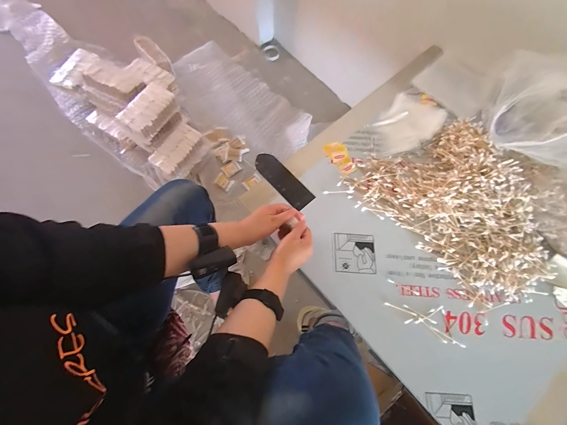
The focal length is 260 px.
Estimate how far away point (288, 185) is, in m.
0.648
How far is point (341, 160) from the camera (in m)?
0.675
